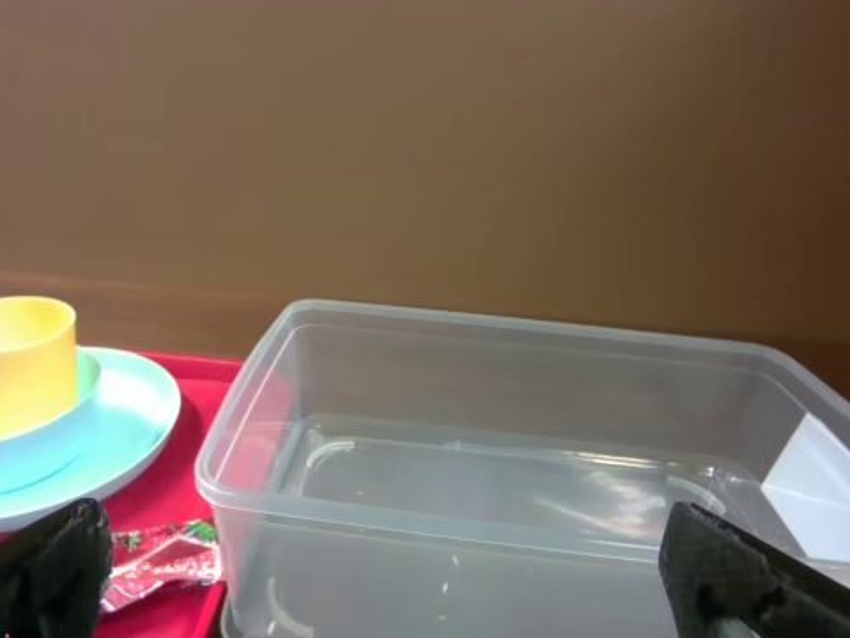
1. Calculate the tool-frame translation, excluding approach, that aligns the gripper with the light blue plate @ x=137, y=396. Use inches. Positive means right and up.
(-7.2, -6.1)
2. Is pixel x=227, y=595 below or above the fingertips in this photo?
below
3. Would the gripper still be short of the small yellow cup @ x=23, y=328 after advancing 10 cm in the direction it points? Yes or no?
yes
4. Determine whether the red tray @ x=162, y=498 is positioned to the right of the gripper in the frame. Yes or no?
no
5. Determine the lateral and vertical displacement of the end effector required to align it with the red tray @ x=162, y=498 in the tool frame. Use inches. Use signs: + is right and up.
(-5.3, -6.6)
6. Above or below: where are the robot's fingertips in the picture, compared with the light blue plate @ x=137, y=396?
below
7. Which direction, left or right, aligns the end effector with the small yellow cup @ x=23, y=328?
left
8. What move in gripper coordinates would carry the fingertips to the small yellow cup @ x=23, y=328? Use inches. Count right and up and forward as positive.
(-9.0, -3.3, 9.8)
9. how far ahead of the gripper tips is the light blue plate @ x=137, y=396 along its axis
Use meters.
0.284
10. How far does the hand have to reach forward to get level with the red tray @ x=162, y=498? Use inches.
7.5
